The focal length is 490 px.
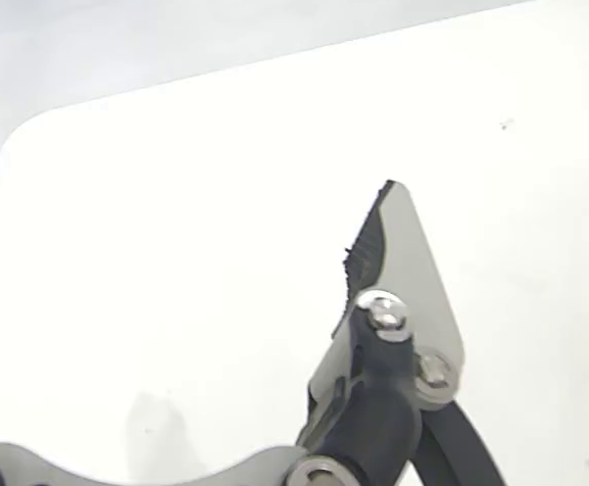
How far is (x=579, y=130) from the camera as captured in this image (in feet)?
1.278

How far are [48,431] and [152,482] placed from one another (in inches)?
2.54

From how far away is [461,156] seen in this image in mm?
376

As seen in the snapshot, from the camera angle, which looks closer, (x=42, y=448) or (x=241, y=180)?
(x=42, y=448)

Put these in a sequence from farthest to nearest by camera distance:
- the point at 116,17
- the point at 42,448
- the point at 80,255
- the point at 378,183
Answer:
the point at 116,17
the point at 378,183
the point at 80,255
the point at 42,448

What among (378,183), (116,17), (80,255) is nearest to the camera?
(80,255)

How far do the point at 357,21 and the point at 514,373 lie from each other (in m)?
1.510

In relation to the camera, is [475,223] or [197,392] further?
[475,223]

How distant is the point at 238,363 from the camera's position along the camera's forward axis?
288mm

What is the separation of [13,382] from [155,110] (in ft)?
0.808

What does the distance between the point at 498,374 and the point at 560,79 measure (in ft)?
0.807

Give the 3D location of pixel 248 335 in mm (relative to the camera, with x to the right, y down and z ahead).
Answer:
(-26, 53, 297)

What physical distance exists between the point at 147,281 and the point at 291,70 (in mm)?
231

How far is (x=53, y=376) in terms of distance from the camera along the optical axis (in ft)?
0.900

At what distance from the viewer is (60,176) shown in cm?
36.3

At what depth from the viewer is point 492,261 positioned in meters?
0.332

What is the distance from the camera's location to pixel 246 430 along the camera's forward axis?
26.9cm

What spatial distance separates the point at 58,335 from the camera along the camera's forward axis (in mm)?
288

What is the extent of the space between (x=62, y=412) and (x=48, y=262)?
104 millimetres

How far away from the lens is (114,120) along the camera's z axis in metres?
0.399

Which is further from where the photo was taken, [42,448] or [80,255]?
[80,255]

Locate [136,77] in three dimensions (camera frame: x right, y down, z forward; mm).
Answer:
(-482, -524, 1460)

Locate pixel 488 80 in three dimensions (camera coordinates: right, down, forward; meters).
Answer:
(0.148, -0.127, 0.419)
